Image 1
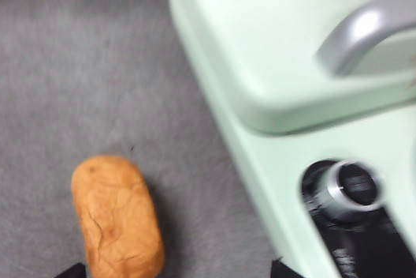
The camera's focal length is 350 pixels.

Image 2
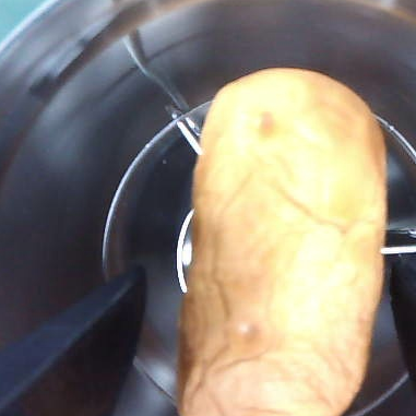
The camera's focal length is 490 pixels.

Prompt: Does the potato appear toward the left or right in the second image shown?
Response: Right

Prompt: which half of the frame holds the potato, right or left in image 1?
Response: Left

